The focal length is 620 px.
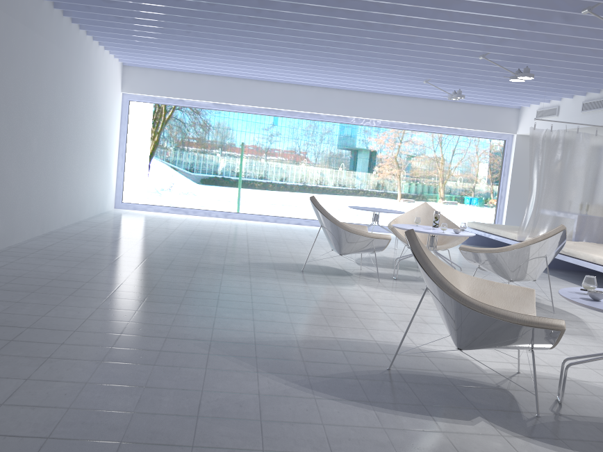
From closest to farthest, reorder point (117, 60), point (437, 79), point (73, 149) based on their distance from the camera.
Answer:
point (73, 149)
point (437, 79)
point (117, 60)

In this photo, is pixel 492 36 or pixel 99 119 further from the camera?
pixel 99 119

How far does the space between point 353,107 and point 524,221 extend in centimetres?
376

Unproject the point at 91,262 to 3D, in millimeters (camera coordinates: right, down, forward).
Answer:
(-1869, 327, 5441)

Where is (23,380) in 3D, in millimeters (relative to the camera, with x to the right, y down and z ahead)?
(-1184, 661, 2604)

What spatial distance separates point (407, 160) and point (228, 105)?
13.5 feet

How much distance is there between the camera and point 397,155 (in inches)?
503

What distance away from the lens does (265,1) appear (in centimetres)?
572

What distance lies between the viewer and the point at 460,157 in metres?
12.9

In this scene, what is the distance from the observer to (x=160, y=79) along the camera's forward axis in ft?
34.3

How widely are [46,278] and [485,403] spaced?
10.9ft

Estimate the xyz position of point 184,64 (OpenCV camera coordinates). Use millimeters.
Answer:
(-1863, -2575, 9762)

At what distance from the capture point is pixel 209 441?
7.29ft

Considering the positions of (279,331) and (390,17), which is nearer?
(279,331)

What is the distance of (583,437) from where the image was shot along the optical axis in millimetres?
2638

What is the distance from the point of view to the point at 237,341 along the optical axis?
351cm

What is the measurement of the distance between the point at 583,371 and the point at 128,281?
3.25m

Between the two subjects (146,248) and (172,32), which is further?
(172,32)

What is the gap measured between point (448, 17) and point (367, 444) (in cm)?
433

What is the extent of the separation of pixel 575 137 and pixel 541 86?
2.80 feet

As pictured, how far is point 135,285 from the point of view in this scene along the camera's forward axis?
4693mm

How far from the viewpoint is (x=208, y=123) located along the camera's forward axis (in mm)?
12346

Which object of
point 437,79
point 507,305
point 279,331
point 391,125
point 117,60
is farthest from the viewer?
point 391,125
